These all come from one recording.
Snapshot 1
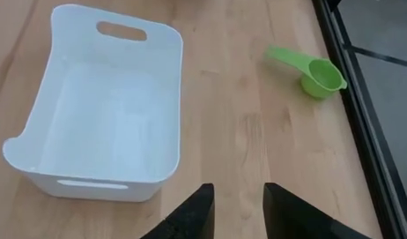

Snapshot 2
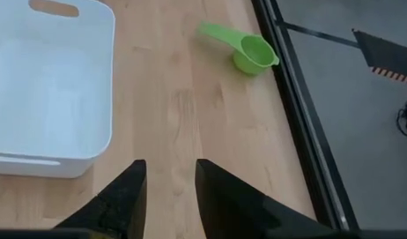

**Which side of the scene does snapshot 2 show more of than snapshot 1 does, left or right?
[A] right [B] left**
A

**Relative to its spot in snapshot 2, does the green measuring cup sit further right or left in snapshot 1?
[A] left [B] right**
B

